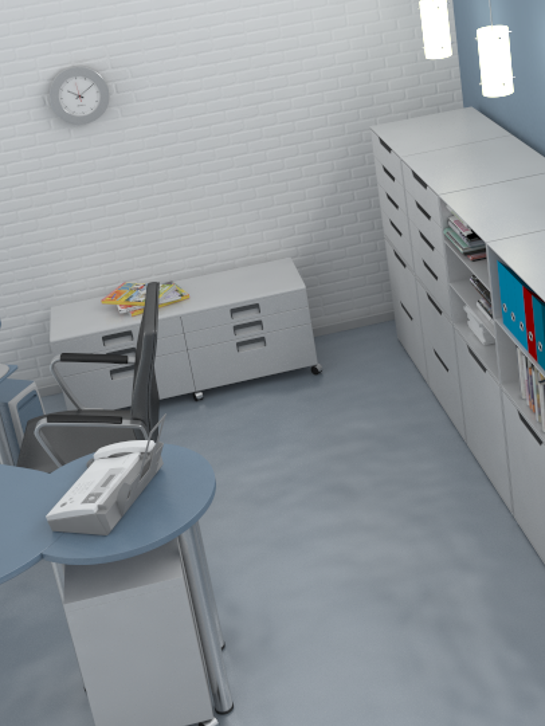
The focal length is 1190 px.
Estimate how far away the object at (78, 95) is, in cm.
565.4
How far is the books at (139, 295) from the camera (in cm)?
581.0
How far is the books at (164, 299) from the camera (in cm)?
582.8
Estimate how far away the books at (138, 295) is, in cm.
580.5
